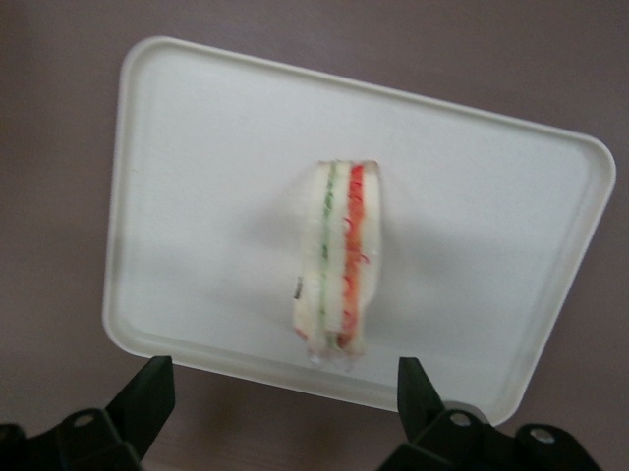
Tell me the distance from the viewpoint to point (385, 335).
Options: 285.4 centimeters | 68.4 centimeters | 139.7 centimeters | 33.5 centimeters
33.5 centimeters
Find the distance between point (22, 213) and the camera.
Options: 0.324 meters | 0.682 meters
0.324 meters
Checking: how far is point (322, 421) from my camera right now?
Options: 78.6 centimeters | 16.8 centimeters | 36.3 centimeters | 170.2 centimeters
36.3 centimeters
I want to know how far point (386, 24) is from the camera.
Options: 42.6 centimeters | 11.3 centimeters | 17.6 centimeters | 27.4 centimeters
27.4 centimeters
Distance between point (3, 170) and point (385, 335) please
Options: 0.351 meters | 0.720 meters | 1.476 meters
0.351 meters
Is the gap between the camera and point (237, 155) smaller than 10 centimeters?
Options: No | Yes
No
